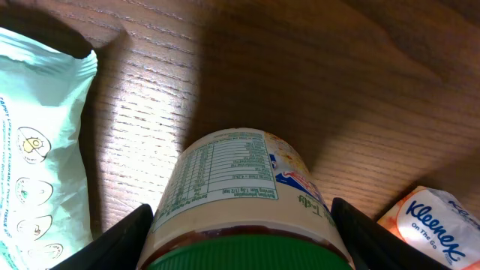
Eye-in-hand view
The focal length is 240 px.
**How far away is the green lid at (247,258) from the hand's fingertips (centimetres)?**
4

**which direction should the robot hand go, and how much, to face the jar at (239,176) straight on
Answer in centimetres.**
0 to the right, then 3 up

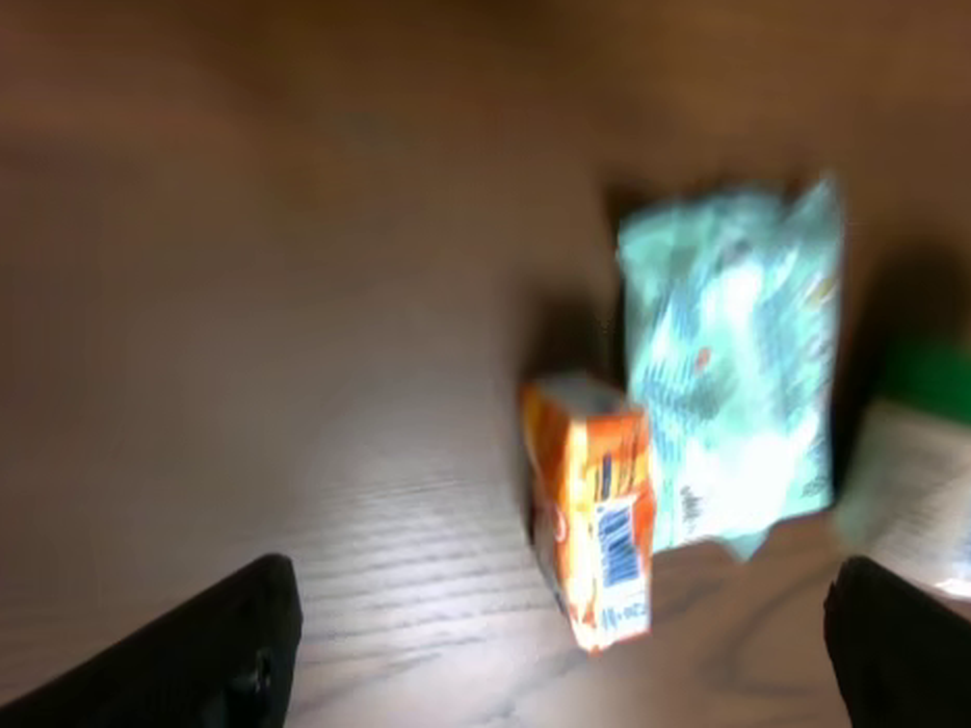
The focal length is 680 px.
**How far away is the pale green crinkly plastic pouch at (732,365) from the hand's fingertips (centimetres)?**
15

